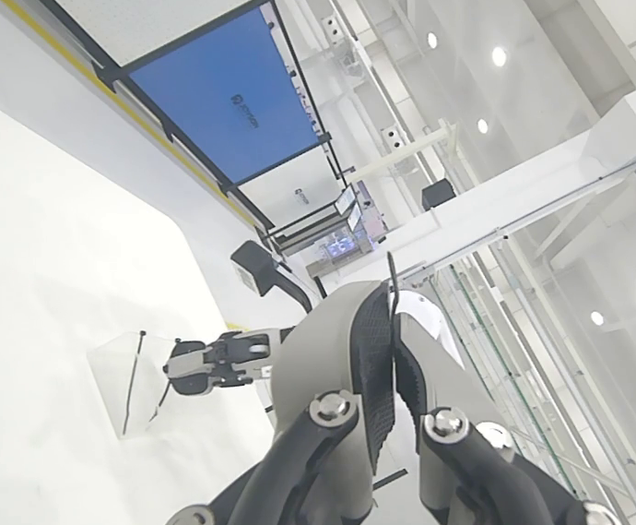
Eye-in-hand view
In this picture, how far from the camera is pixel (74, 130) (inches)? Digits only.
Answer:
76.4
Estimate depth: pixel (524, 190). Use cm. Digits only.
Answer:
325.0
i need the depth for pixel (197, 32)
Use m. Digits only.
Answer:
2.492
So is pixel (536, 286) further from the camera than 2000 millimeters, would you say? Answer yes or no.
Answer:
yes
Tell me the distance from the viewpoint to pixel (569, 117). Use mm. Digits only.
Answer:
3654
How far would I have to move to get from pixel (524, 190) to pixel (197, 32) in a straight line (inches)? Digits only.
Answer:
97.9
